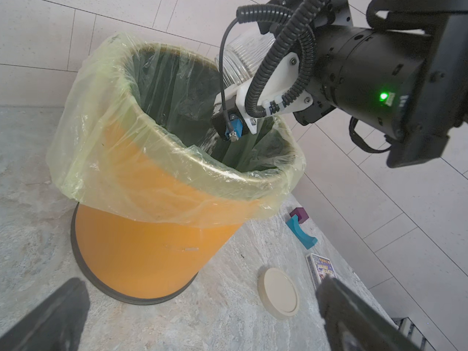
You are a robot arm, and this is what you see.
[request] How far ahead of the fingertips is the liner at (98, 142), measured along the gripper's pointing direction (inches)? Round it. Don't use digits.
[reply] five inches
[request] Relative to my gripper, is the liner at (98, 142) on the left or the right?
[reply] left
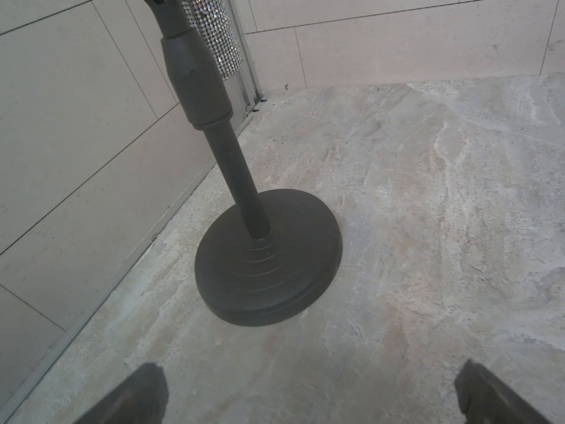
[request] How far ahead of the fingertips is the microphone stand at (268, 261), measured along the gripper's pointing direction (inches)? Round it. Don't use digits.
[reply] four inches
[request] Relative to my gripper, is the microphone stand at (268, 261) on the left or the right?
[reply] left
